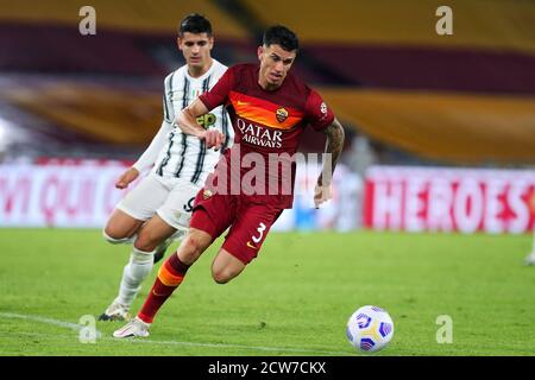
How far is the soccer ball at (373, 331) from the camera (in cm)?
1497.7
